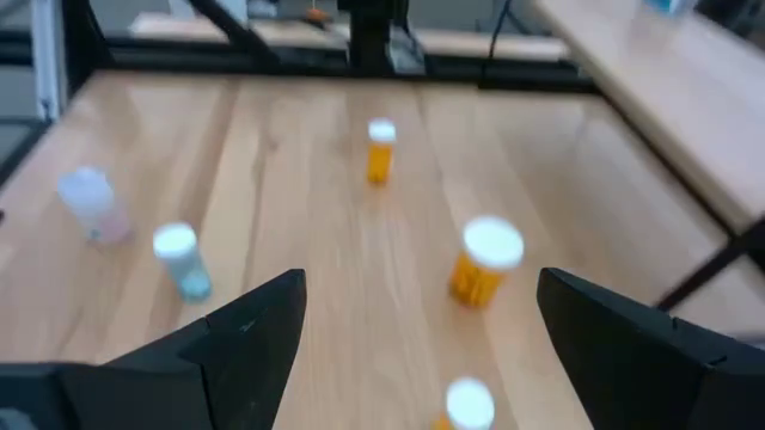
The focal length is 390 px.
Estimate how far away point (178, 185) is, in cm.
37.6
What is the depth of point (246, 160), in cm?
41.1
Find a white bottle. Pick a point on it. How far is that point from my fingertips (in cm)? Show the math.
Where the fingertips would meet: at (421, 282), depth ~ 10.9 cm
White bottle: at (86, 192), depth ~ 28.4 cm
Forward = object depth - fingertip depth = 28.4 - 10.9 = 17.5 cm
Right of the fingertips ~ -23.3 cm
Down from the fingertips ~ -3.7 cm
Straight-line distance = sqrt(forward**2 + right**2 + down**2) = sqrt(17.5**2 + (-23.3)**2 + (-3.7)**2) = 29.4 cm
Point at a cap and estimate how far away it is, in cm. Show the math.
Pixel: (493, 239)
Edges: (464, 243), (522, 243)
Apparent size = 522 - 464 = 58 px
Physical size ~ 4.4 cm
Distance = focal length * physical size / apparent size = 390 * 4.4 / 58 = 29.6 cm
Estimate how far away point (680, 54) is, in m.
0.353
